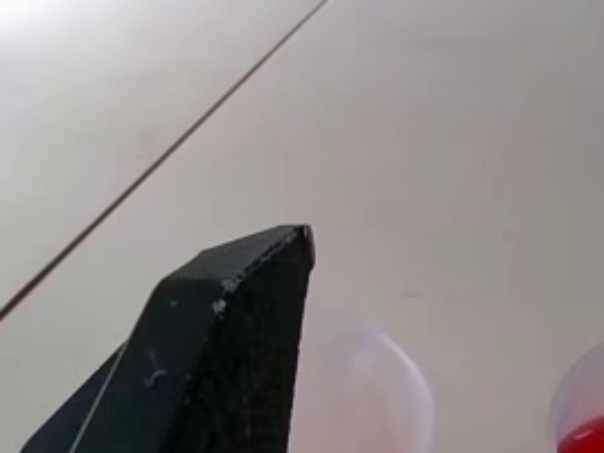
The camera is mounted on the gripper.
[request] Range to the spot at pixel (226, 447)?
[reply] 7.4 cm.
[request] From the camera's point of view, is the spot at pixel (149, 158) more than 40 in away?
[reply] No.
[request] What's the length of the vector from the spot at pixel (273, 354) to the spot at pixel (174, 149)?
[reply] 40.4 cm.
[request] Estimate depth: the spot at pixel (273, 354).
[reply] 9.0 cm.
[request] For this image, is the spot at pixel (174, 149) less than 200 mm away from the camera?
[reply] No.
